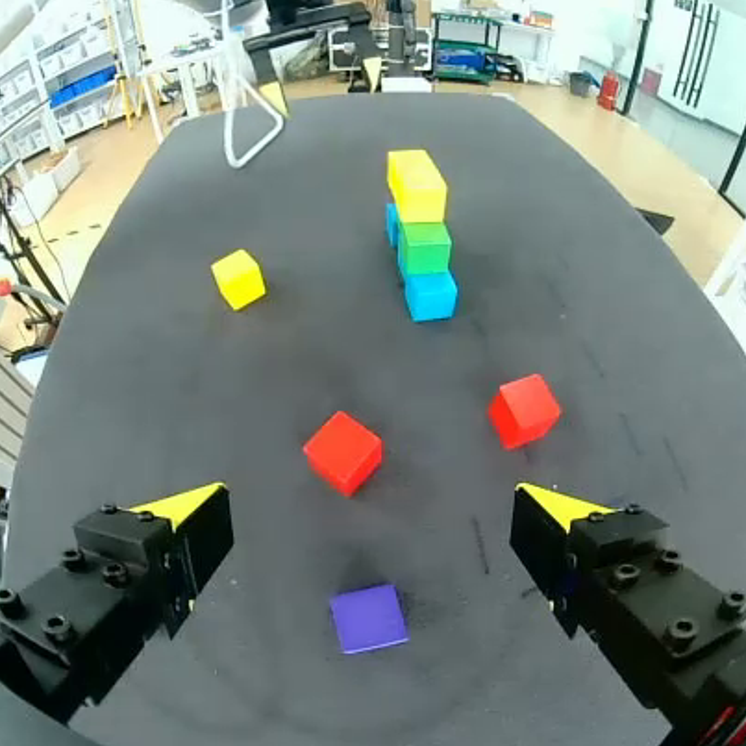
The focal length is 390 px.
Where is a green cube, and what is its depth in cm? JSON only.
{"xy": [424, 245], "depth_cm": 25.6}
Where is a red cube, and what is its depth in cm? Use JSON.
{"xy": [343, 450], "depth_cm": 19.8}
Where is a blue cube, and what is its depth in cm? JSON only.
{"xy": [430, 293], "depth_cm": 27.1}
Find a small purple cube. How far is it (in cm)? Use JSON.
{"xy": [367, 617], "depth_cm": 14.6}
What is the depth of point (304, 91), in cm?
293.0
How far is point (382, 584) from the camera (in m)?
0.182
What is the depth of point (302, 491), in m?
0.213
